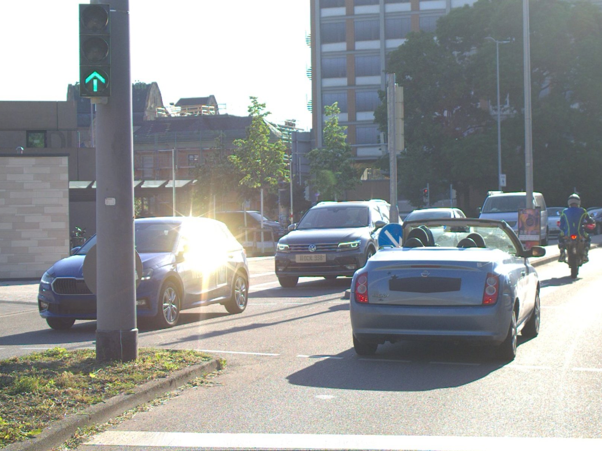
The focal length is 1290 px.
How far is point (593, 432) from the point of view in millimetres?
9150

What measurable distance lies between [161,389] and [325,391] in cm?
148

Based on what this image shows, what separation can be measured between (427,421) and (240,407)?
146 cm

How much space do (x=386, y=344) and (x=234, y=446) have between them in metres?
4.41

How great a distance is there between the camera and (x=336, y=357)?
1326 centimetres

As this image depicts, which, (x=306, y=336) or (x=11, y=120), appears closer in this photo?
(x=306, y=336)

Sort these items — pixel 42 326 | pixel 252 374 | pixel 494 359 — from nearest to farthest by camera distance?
1. pixel 252 374
2. pixel 494 359
3. pixel 42 326

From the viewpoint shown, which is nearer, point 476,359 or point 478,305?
point 478,305

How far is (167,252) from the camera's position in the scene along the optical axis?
17.1 metres

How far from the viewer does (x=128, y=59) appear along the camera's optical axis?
1127cm

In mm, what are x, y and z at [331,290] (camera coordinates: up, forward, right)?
(-1219, 24221, 572)

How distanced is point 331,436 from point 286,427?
1.30 feet

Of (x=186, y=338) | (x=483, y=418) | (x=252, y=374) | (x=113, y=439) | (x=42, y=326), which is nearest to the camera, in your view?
(x=113, y=439)

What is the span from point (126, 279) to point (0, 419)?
2.92 m

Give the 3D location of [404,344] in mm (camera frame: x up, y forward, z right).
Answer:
(-1154, 12571, 1007)

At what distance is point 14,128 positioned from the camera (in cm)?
6620

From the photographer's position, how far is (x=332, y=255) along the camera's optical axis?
2467 centimetres

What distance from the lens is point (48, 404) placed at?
30.0 feet

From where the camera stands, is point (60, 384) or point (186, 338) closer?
point (60, 384)

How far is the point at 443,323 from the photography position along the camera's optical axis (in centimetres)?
1218

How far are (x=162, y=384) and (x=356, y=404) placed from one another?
62.0 inches

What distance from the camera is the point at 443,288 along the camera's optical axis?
12250 mm

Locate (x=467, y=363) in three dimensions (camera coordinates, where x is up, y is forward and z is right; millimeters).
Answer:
(-1350, 12721, 1636)
